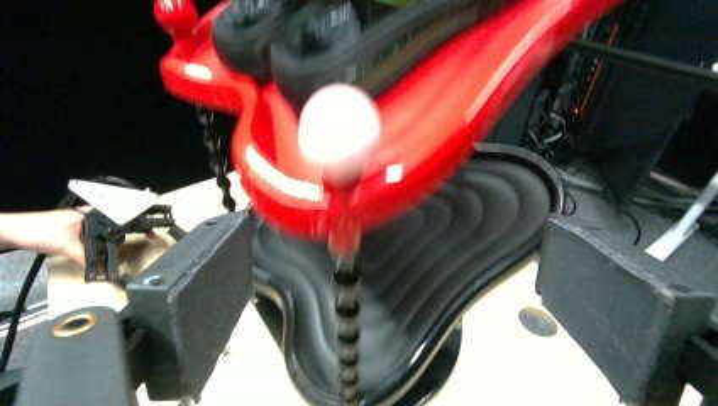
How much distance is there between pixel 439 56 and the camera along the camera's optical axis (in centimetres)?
18.6

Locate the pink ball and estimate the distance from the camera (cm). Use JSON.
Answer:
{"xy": [337, 122], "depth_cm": 12.6}

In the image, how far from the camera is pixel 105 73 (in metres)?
1.070

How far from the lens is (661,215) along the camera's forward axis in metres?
1.694

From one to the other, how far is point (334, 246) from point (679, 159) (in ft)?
8.192

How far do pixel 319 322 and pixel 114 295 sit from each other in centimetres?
33.2

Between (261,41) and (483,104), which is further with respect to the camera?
(261,41)

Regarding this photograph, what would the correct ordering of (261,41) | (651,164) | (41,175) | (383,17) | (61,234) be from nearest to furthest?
(383,17)
(261,41)
(61,234)
(41,175)
(651,164)

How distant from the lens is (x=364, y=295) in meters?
0.349

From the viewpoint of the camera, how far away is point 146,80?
3.720ft

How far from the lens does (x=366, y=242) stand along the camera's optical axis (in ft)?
1.235

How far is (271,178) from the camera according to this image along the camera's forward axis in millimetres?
167

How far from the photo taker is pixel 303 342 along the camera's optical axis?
0.336 meters

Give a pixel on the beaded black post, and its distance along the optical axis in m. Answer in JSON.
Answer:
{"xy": [347, 330], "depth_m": 0.216}

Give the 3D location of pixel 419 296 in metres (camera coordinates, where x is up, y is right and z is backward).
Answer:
(-0.082, 0.053, -0.320)

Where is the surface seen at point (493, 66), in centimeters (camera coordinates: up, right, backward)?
(6.2, 6.1, -16.6)

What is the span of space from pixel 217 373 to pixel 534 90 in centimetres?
153.6

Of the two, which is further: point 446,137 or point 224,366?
point 224,366

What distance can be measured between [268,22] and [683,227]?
1.972 metres
